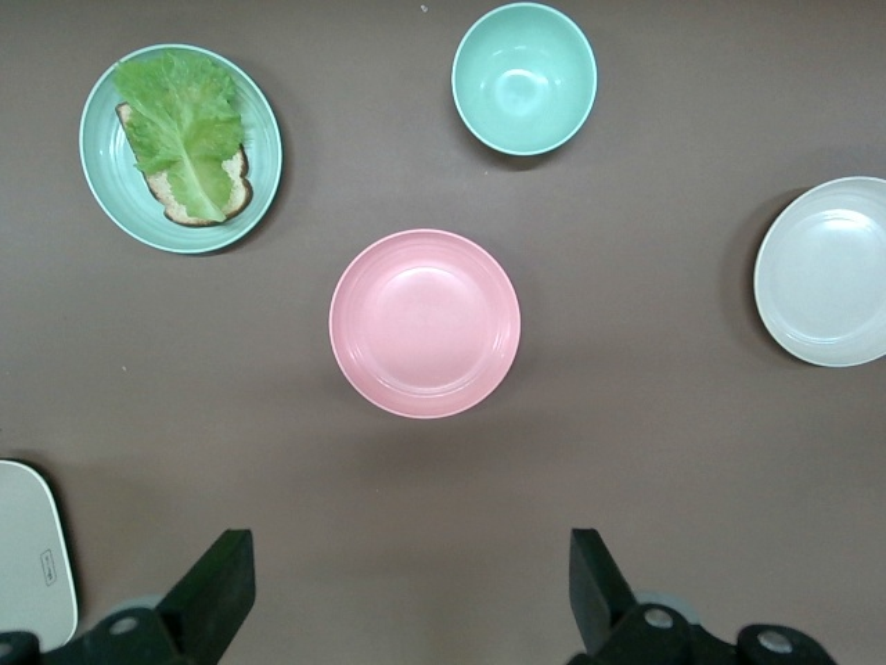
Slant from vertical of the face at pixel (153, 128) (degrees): 79
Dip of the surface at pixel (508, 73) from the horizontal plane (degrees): 13
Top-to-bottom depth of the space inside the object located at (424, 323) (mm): 21
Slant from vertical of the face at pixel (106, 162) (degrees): 69
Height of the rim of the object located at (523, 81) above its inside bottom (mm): 37
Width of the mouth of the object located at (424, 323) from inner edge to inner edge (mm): 184
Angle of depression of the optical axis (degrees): 82
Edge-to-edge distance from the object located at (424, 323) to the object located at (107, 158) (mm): 101
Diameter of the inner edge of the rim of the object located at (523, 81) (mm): 127
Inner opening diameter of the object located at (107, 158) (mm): 180
